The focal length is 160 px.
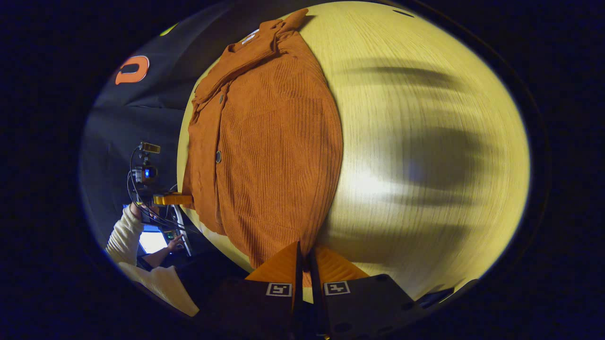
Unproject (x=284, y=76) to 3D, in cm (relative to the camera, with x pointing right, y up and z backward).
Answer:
(-2.3, 13.5, -14.9)

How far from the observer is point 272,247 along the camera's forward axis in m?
0.155

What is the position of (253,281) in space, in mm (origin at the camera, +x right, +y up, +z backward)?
(-29, -69, -62)

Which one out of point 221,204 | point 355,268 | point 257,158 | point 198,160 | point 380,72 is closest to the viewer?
point 355,268

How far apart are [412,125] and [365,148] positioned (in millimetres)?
48

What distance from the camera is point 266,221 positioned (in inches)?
6.31

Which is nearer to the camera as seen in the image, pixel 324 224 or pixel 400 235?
pixel 400 235

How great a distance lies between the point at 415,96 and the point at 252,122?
0.187 metres

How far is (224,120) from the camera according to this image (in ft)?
0.702

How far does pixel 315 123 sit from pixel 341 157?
0.137 feet

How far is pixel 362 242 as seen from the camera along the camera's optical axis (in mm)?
117

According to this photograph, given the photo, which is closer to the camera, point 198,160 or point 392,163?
point 392,163

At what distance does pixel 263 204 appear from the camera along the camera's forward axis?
0.164m

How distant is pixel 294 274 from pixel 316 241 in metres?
0.065

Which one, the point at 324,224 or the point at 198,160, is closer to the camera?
the point at 324,224

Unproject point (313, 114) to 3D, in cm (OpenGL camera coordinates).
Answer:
(1.0, 6.3, -13.3)

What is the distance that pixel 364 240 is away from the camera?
0.116 m

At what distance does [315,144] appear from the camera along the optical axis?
0.128 meters

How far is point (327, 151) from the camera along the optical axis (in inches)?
4.93

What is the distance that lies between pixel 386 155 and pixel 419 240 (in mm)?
89

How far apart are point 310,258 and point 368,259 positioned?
5.7 cm

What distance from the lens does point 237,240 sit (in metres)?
0.193

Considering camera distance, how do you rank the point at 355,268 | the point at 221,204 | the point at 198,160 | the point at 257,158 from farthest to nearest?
the point at 198,160 → the point at 221,204 → the point at 257,158 → the point at 355,268
